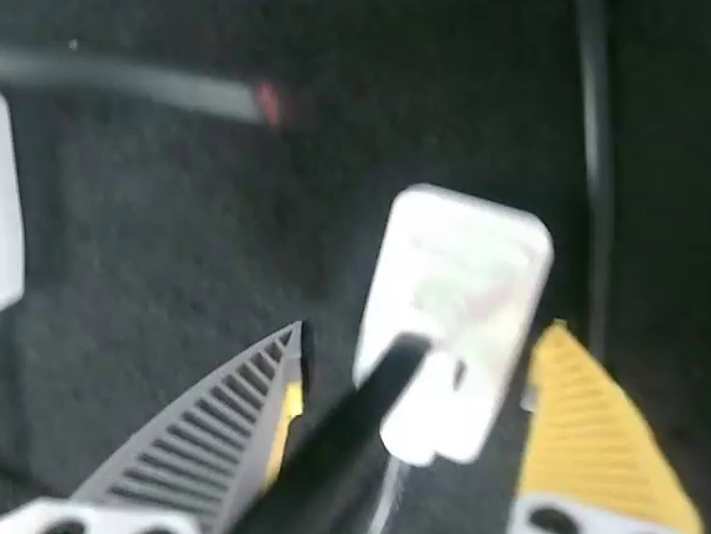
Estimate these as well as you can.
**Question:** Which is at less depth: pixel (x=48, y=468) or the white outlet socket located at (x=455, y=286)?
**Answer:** the white outlet socket located at (x=455, y=286)

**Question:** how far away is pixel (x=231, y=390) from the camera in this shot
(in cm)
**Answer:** 10.3 cm

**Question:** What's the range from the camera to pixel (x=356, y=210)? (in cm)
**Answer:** 12.8 cm

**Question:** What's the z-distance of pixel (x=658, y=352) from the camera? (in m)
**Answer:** 0.130 m

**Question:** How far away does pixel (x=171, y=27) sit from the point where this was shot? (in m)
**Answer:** 0.122 m

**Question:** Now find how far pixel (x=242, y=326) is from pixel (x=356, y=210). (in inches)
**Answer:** 1.6 in

